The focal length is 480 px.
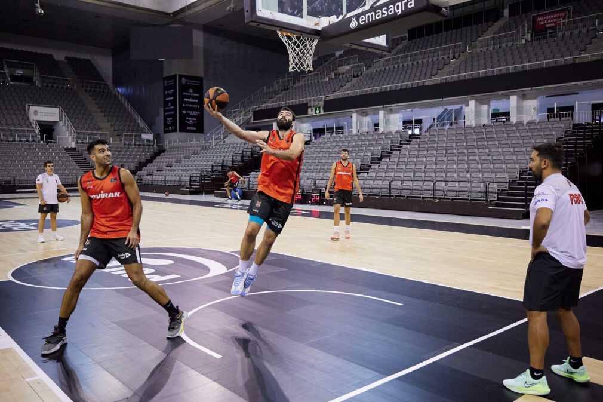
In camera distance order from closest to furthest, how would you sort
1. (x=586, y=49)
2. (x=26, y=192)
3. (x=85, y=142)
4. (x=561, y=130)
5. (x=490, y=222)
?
(x=490, y=222)
(x=561, y=130)
(x=586, y=49)
(x=26, y=192)
(x=85, y=142)

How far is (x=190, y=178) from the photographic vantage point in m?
26.9

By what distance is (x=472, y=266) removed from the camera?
23.7ft

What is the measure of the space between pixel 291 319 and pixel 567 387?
7.80ft

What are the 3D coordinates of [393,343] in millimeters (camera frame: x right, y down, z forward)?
(766, 1192, 3986)

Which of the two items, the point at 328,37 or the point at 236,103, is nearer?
the point at 328,37

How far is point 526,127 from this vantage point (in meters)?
17.2

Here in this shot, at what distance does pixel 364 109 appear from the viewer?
26625 millimetres

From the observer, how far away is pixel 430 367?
3502 millimetres

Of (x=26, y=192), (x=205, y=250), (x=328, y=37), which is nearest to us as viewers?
(x=205, y=250)

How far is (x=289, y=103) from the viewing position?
1239 inches

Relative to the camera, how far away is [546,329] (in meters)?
3.09

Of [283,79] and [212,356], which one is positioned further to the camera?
[283,79]

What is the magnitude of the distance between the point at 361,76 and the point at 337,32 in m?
20.5

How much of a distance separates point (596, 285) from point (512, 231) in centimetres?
532

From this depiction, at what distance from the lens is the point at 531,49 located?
73.7 feet

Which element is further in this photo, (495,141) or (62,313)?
(495,141)

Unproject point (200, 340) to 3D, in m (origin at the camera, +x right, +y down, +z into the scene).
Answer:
(-0.87, 1.19, 4.08)

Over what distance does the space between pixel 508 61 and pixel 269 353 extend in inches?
887

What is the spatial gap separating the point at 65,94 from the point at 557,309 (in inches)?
1548

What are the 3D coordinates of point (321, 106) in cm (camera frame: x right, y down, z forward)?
(119, -560, 2831)

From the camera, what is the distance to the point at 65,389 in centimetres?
313

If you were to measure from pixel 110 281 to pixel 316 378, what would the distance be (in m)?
3.92
